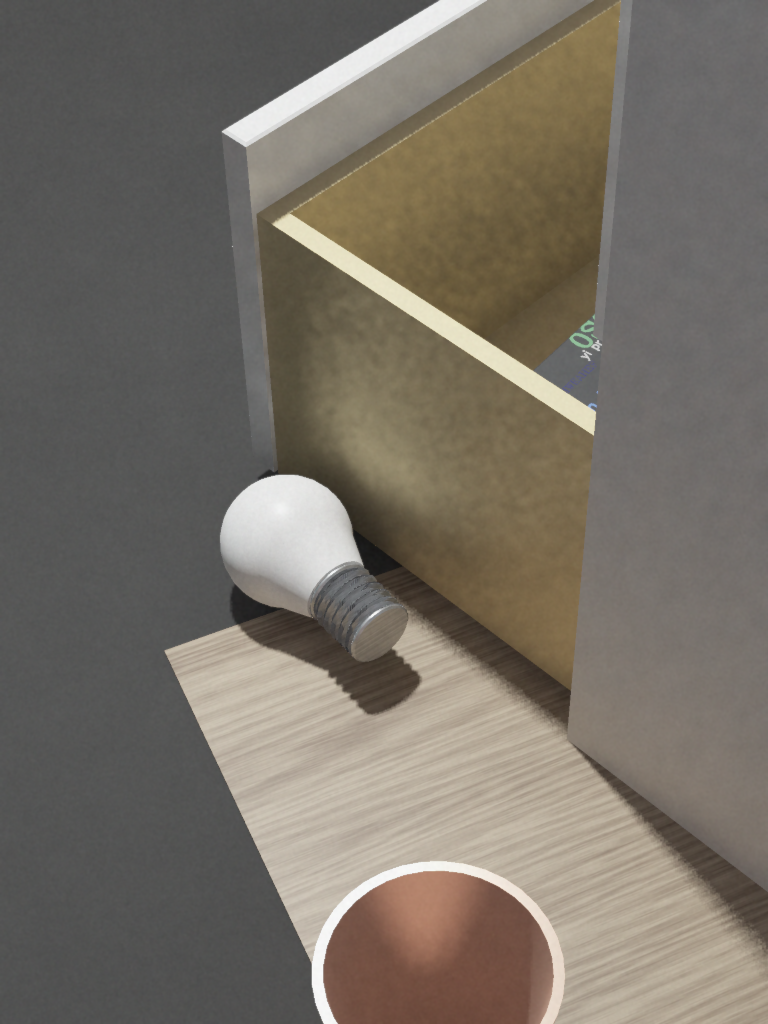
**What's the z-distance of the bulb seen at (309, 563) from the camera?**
About 692 millimetres.

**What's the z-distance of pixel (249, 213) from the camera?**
About 667 millimetres.

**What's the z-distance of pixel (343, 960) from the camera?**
About 554 millimetres.

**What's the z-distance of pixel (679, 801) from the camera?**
About 653 millimetres.

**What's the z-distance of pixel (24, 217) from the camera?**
About 882 millimetres.

